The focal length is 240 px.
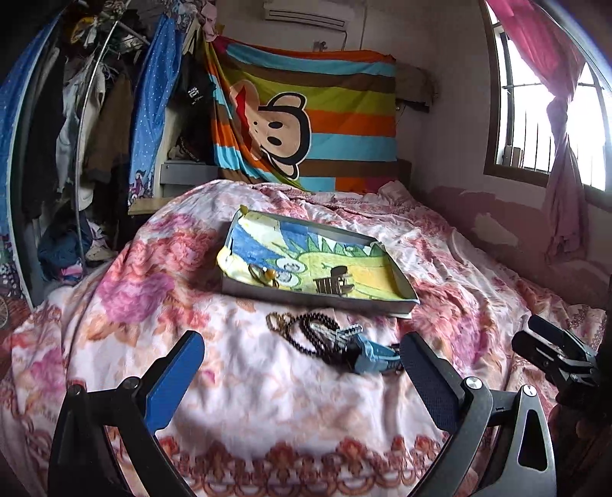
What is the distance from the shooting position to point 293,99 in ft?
4.509

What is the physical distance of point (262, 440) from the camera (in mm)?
136

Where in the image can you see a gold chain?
(275, 321)

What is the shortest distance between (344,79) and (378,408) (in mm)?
2023

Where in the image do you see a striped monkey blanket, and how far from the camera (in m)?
(306, 115), 1.468 m

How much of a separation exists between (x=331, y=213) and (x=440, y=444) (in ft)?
3.244

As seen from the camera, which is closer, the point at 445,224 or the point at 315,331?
the point at 315,331

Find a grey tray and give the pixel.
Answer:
(306, 299)

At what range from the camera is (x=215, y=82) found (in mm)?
1041

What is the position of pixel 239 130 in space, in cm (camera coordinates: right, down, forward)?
(-41.2, -89.6, 132.3)

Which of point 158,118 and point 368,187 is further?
point 368,187

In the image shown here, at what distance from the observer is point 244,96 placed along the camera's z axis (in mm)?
1301

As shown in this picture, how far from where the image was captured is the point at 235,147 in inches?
49.61

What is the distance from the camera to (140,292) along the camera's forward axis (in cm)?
28.3

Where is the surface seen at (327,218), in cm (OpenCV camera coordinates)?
(10.7, -20.5, 98.0)

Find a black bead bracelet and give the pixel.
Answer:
[312,337]

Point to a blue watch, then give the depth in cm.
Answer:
(371,354), 25.4 cm

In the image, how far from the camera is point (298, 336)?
0.971 ft

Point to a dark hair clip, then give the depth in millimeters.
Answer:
(335,285), 351 millimeters

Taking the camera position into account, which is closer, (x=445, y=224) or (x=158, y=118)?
(x=158, y=118)

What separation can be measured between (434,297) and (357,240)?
0.241 metres

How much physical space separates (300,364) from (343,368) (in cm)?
5.4

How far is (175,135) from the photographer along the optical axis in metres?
1.227
